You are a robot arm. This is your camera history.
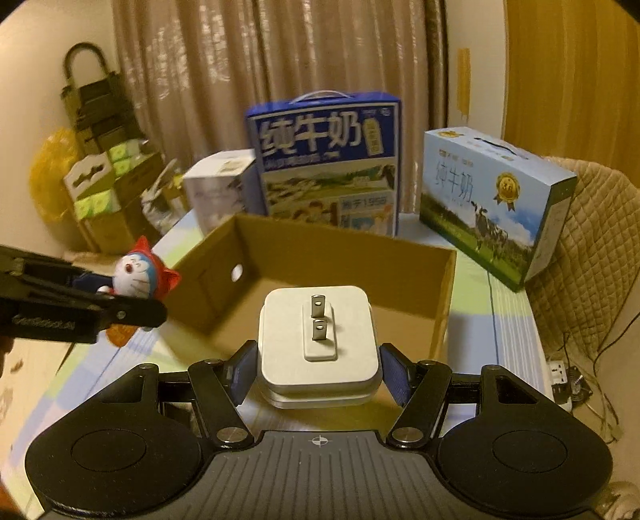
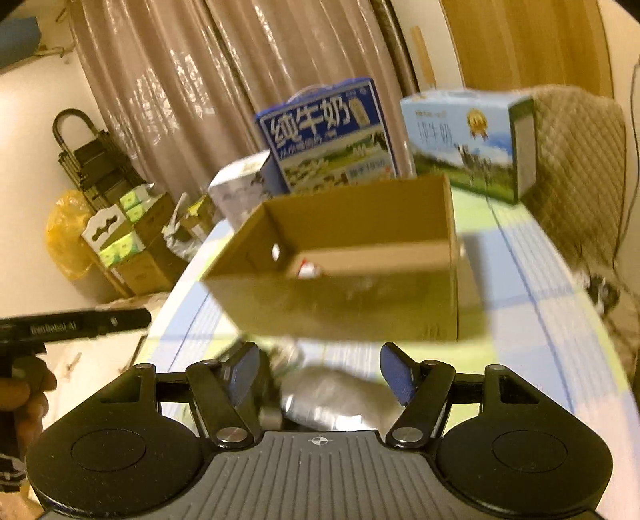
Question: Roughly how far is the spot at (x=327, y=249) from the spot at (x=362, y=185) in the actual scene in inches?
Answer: Approx. 6.3 inches.

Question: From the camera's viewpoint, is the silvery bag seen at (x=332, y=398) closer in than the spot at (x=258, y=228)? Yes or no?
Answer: Yes.

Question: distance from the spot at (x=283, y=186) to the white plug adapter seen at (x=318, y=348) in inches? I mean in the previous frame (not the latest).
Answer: Approx. 14.5 inches.

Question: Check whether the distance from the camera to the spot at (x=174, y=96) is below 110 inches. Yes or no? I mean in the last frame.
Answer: Yes.

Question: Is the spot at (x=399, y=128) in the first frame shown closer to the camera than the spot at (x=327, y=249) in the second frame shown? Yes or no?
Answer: Yes.

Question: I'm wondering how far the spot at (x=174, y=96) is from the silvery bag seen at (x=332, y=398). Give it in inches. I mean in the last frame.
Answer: Approx. 70.7 inches.

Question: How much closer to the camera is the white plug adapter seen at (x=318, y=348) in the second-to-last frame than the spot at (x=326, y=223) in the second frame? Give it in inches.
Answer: 16.2 inches.

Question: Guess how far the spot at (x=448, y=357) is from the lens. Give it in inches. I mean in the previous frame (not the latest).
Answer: Approx. 14.4 inches.

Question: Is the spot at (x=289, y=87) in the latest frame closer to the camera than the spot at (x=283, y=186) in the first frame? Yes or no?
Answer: No.

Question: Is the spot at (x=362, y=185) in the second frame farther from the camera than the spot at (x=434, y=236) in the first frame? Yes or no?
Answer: No.

